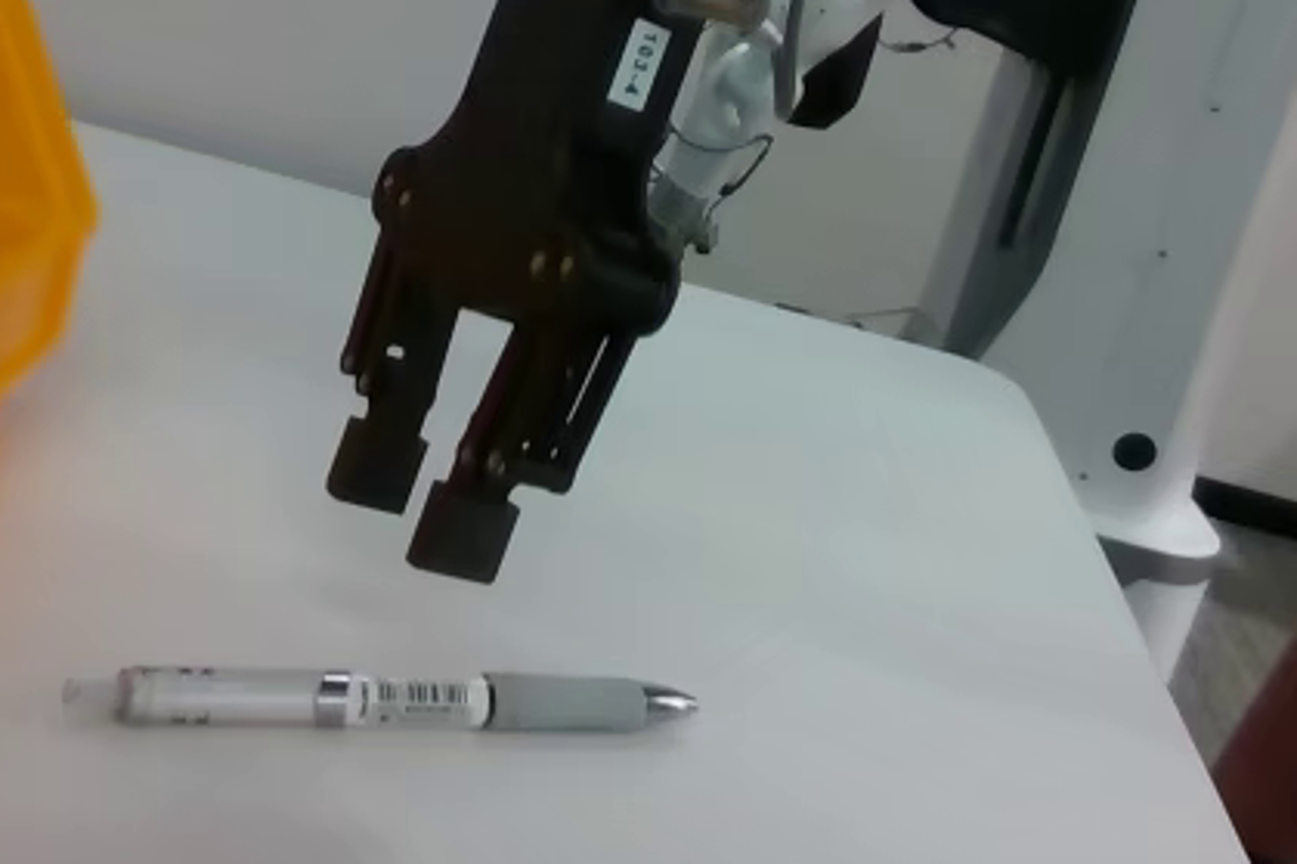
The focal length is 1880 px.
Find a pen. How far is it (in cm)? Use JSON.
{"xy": [147, 698], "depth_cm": 39.6}
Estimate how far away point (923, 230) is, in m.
2.564
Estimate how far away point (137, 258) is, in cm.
67.4
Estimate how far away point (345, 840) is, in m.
0.375
